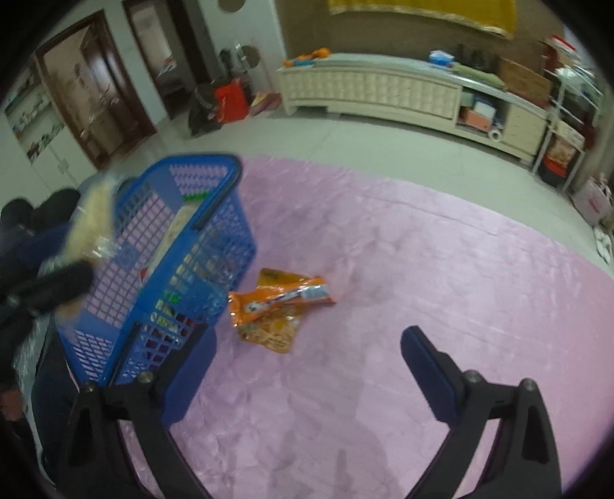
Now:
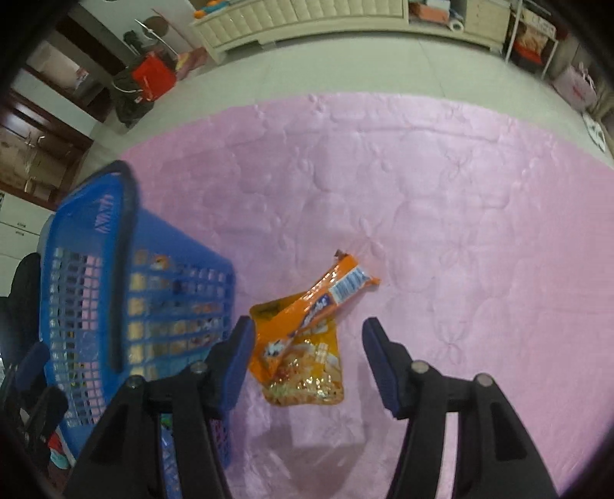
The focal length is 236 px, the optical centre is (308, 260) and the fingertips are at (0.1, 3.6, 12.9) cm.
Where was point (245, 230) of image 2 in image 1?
[272, 232]
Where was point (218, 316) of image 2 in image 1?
[237, 271]
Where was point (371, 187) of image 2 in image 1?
[355, 228]
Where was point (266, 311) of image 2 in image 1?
[270, 276]
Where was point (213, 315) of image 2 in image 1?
[232, 268]
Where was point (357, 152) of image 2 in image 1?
[355, 207]
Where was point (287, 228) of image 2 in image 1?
[298, 237]
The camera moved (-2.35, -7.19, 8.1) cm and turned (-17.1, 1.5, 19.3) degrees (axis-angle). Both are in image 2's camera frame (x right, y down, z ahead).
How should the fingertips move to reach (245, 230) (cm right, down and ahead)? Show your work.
Same point in image 1: (272, 232)
Lens distortion: small
With the camera's turn undone = (272, 232) rotated by (17.1, -1.5, -19.3) degrees = (242, 173)
Shift in y = 173 − 230 = -57 px
Pixels from centre = 173 − 260 = -87 px
Depth = (focal length × move down − pixels from centre × move ahead) ÷ shift = (236 × (-7.19) − (-87) × 8.1) ÷ (-57) = (-1696.84 − (-704.7)) ÷ (-57) = -992.14 ÷ (-57) = 17.4 cm
Right of the camera = (x − centre x) × depth ÷ focal length = (245 − 308) × 17.4 ÷ 236 = -4.6 cm
Down from the camera = (y − centre y) × depth ÷ focal length = (230 − 260) × 17.4 ÷ 236 = -2.2 cm
From the fingertips = (right, down, depth) − fingertips = (-4.6, -2.2, 17.4) − (0.1, 3.6, 12.9) = (-4.7, -5.8, 4.5) cm
Would closing now pinch that exact spot? no
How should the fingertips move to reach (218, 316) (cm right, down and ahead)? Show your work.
Same point in image 1: (237, 271)
Lens distortion: small
With the camera's turn undone = (237, 271) rotated by (17.1, -1.5, -19.3) degrees = (225, 225)
Shift in y = 225 − 316 = -91 px
Pixels from centre = 225 − 260 = -35 px
Depth = (focal length × move down − pixels from centre × move ahead) ÷ shift = (236 × (-7.19) − (-35) × 8.1) ÷ (-91) = (-1696.84 − (-283.5)) ÷ (-91) = -1413.34 ÷ (-91) = 15.5 cm
Right of the camera ≈ -6.4 cm
Down from the camera ≈ 4.0 cm
From the fingertips = (right, down, depth) − fingertips = (-6.4, 4.0, 15.5) − (0.1, 3.6, 12.9) = (-6.5, 0.4, 2.6) cm
Would closing now pinch that exact spot? no
